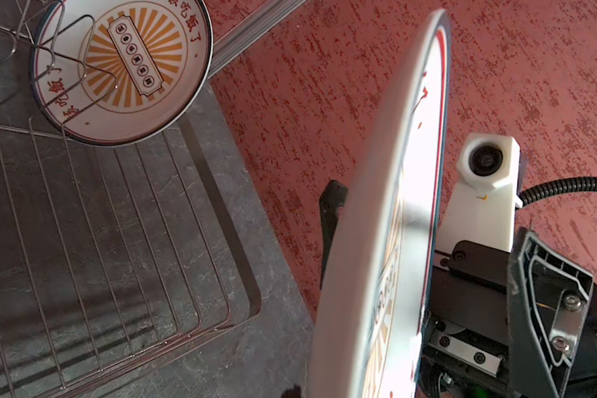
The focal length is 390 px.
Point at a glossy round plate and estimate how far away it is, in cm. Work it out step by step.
Position in the image: (122, 55)
Edge pixels: (32, 54), (211, 54)
Apparent size = 211 − 32 = 179 px
Real size ≈ 17.6 cm
Depth = focal length × real size / apparent size = 390 × 17.6 / 179 = 38.3 cm
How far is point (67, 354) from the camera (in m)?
0.298
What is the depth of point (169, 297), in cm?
41.8
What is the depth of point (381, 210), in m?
0.076
